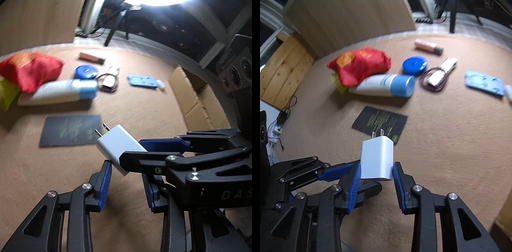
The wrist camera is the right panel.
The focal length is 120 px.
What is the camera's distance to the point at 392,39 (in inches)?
11.51

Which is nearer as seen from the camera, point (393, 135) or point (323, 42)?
point (393, 135)

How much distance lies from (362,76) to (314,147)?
0.202 metres

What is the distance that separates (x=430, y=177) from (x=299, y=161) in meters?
0.168

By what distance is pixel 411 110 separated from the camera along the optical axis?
18.4cm

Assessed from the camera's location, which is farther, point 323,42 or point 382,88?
point 323,42

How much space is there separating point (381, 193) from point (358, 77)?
20.6 cm

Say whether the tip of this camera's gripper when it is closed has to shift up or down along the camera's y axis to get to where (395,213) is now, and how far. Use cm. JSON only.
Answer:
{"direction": "down", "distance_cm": 7.5}

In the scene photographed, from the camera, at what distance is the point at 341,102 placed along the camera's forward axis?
0.876 feet

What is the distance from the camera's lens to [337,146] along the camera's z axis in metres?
0.221

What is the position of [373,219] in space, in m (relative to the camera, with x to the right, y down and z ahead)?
(-0.016, 0.140, 0.139)

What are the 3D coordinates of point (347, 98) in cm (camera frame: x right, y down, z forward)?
(-8.7, -6.4, 26.2)

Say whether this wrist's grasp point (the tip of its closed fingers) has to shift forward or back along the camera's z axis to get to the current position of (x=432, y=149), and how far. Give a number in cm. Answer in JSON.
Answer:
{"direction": "forward", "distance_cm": 2.4}

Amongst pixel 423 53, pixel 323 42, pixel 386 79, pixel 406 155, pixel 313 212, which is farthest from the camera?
pixel 323 42

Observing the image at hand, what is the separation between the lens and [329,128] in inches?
9.92

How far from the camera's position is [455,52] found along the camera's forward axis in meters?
0.189

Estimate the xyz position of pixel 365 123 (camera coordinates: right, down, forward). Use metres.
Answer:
(-0.035, -0.004, 0.211)

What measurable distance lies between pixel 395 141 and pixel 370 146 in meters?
0.067

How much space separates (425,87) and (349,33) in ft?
1.328

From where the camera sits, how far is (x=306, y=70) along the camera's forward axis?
1.799 ft

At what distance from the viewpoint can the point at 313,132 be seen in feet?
0.910

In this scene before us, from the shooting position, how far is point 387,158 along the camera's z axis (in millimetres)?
106

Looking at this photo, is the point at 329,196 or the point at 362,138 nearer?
the point at 329,196

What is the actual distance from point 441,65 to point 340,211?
0.243 metres

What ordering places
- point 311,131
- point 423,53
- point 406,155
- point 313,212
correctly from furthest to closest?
1. point 311,131
2. point 423,53
3. point 406,155
4. point 313,212

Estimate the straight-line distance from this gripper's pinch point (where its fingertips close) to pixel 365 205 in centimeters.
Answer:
8.5

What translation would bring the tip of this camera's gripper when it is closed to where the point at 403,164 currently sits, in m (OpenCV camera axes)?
(0.034, 0.007, 0.032)
